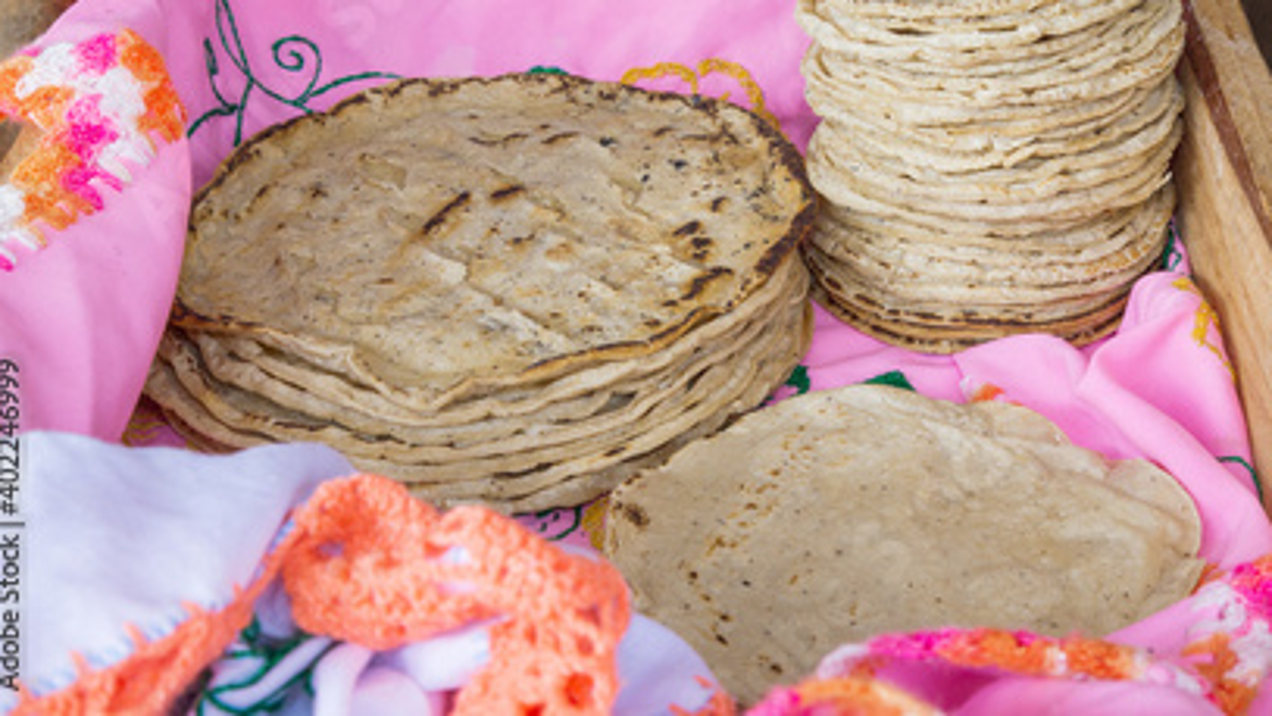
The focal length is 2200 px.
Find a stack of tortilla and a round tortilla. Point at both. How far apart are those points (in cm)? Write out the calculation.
Stack of tortilla: pixel (492, 282), depth ≈ 74.1 cm
Round tortilla: pixel (892, 529), depth ≈ 69.1 cm
Difference in the image plane ≈ 15.2 cm
Depth difference = 74.1 - 69.1 = 5.0 cm
Straight-line distance = √(difference in the image plane² + depth difference²) = √(15.2² + 5.0²) = 16.0 cm
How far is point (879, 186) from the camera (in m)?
0.775
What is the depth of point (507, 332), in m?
0.714
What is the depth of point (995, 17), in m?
0.744
